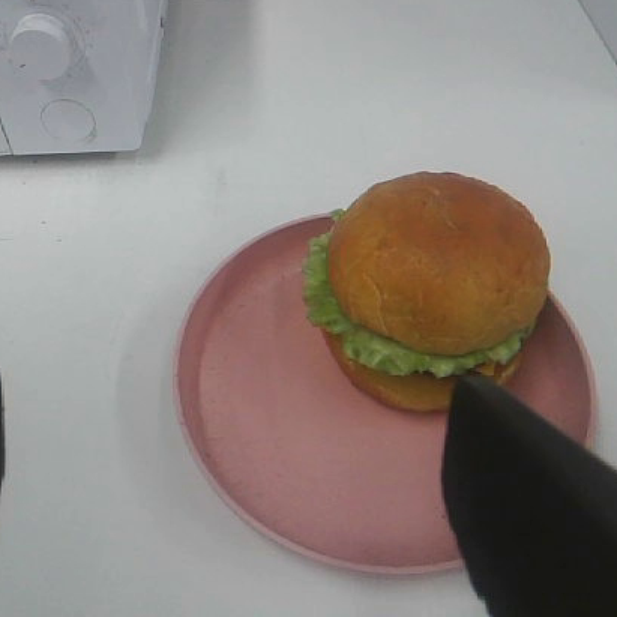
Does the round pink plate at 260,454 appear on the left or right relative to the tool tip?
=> Right.
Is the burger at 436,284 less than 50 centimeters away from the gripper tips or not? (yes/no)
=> Yes.
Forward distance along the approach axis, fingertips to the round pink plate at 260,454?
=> 0.209 meters.
